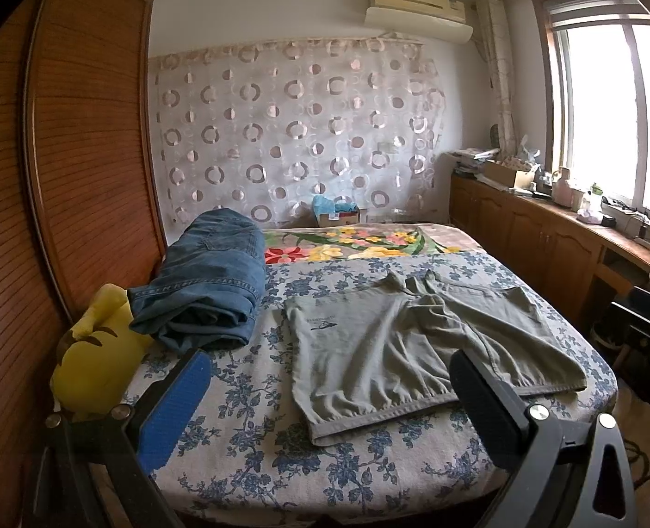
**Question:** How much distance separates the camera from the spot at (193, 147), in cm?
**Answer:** 183.9 centimeters

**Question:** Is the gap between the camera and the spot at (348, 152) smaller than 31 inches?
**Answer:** no

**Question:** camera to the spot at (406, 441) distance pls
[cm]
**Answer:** 22.5 centimeters

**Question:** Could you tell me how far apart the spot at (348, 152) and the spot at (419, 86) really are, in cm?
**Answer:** 78.6 centimeters

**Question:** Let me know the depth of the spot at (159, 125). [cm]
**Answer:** 172.1 centimeters

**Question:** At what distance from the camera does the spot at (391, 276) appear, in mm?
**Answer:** 485 millimeters

